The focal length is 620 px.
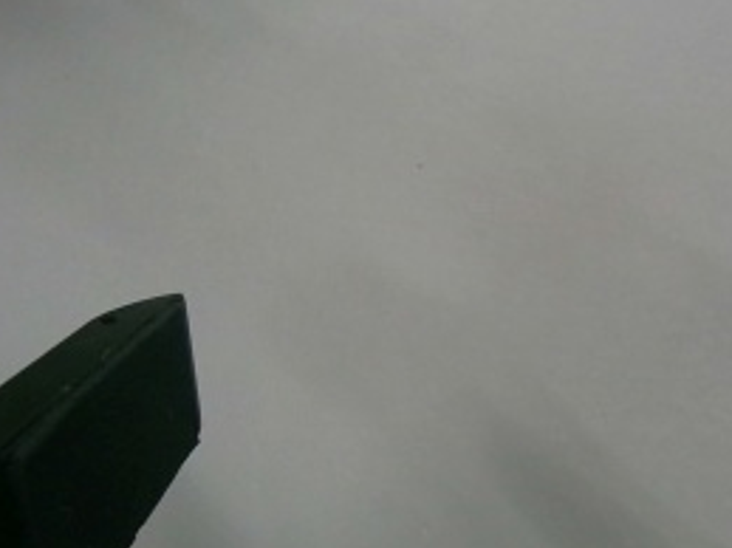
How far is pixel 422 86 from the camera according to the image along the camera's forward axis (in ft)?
0.734

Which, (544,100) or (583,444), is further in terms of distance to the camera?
(544,100)

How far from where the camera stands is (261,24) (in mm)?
255

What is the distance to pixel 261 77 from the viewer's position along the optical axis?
240mm

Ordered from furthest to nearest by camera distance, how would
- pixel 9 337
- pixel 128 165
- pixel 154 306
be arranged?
1. pixel 128 165
2. pixel 9 337
3. pixel 154 306

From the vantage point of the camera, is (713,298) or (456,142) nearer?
(713,298)

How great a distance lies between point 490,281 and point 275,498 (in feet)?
0.280

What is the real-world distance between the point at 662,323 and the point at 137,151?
0.616ft

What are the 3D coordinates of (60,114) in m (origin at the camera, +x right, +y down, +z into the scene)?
(-0.115, -0.061, 0.249)

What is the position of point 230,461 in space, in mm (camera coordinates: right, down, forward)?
(-36, 51, 170)

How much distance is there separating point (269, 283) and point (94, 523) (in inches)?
4.99

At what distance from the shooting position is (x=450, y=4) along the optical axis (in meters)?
0.243

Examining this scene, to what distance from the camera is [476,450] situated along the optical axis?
6.25 inches

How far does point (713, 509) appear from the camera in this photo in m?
0.140

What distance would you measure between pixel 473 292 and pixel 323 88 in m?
0.101

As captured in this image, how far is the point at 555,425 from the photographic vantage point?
0.158 m

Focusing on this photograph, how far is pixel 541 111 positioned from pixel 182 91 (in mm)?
135

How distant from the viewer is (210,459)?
0.172 meters

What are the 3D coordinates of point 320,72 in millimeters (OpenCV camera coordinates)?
(-16, -76, 236)

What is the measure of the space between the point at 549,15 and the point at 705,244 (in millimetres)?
111

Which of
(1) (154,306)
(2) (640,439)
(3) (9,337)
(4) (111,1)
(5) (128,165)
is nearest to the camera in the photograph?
(1) (154,306)

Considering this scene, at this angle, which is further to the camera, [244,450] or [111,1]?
[111,1]

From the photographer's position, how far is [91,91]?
252 millimetres
